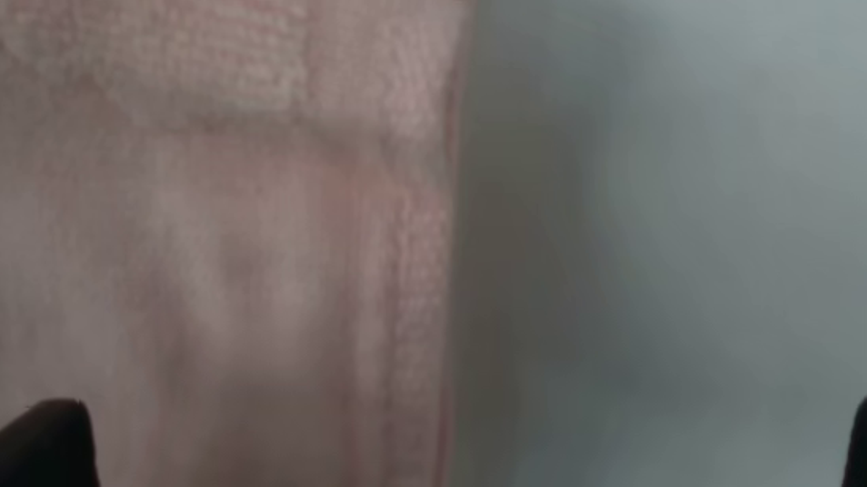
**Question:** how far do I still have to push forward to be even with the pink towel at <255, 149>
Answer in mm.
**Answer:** Around 19 mm to go.

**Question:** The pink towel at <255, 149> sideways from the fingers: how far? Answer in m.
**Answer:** It comes to 0.028 m to the left.

